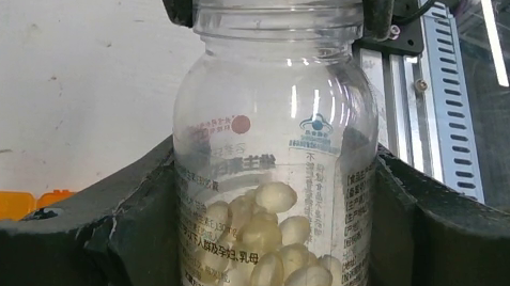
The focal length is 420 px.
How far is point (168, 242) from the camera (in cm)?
10.3
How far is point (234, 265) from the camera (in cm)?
8.9
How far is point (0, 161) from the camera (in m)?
0.250
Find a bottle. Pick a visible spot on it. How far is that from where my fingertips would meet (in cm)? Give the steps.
Where the fingertips would meet: at (275, 137), depth: about 14.9 cm
Bottle: at (276, 122), depth: about 8.7 cm
Forward = object depth - fingertip depth = 8.7 - 14.9 = -6.2 cm
Right of the fingertips: about 0.0 cm
Down from the fingertips: about -1.1 cm
Total distance = sqrt(forward^2 + right^2 + down^2) = sqrt((-6.2)^2 + 0.0^2 + (-1.1)^2) = 6.3 cm
